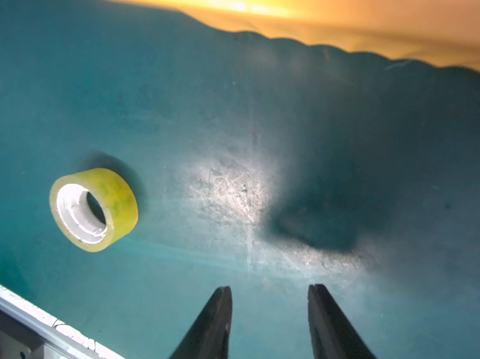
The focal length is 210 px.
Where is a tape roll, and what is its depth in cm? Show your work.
Location: (92, 234)
Edge pixels: (58, 226), (129, 186)
Apparent size = √((129 − 58)² + (226 − 186)²) = 81 px
True size ≈ 4.6 cm
Depth = focal length × true size / apparent size = 210 × 4.6 / 81 = 11.9 cm
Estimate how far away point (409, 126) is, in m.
0.09
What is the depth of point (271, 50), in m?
0.10
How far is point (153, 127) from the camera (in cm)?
11.9
